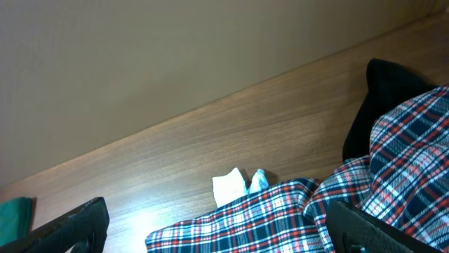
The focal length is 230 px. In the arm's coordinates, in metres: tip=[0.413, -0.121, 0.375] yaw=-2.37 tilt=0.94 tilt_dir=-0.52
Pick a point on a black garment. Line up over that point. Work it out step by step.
Black garment: pixel (396, 84)
Where the gripper would land: (291, 231)
Error right in the picture ≈ 0.208 m
Error up in the picture ≈ 0.234 m
Picture right, in the arm's axes = (cos(yaw), sin(yaw)) = (cos(-2.37), sin(-2.37)) = (-0.717, -0.697)
Picture up, in the arm's axes = (-sin(yaw), cos(yaw)) = (0.697, -0.717)
Move = error right · picture right + error up · picture up = 0.208 · (-0.717, -0.697) + 0.234 · (0.697, -0.717) = (0.014, -0.313) m
Target = tip + move = (0.413, -0.121) + (0.014, -0.313) = (0.427, -0.434) m
Length of the move = √(0.014² + (-0.313)²) = 0.313 m
Lined up already (within 0.02 m)? 0.313 ≥ 0.02, so no
